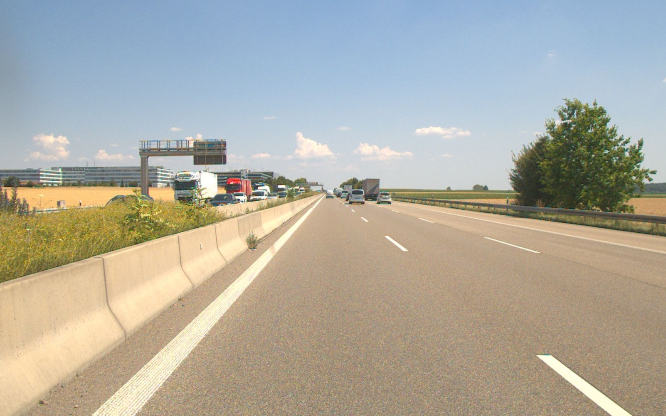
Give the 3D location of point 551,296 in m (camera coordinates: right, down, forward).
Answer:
(3.31, 1.28, 10.13)

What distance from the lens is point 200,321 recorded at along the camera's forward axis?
7.98 m

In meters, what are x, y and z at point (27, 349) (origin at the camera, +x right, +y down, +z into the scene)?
(-2.25, 1.00, 5.01)

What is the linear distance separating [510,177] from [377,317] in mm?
53994

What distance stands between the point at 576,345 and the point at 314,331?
275cm

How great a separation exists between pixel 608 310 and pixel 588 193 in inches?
1494

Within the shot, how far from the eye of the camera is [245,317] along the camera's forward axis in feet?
27.2

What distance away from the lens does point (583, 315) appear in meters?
8.73

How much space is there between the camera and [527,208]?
46.7 m

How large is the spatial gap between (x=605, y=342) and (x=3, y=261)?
574 centimetres

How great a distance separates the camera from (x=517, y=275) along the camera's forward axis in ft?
41.8

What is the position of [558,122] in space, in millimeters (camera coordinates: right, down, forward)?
(15497, -5575, 45749)

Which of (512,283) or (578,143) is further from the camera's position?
(578,143)

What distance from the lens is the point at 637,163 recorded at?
4427 centimetres

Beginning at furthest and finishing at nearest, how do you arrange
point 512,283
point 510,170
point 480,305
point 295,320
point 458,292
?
1. point 510,170
2. point 512,283
3. point 458,292
4. point 480,305
5. point 295,320

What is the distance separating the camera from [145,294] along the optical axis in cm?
813

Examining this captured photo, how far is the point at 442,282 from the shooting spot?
1167 centimetres

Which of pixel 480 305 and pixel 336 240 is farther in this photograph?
pixel 336 240

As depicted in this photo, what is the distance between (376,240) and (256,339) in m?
14.6

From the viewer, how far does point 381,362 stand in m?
6.01

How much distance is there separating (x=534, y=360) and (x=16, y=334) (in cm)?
437

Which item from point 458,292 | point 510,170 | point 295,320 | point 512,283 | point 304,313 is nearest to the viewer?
point 295,320

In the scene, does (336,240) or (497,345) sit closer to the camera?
(497,345)
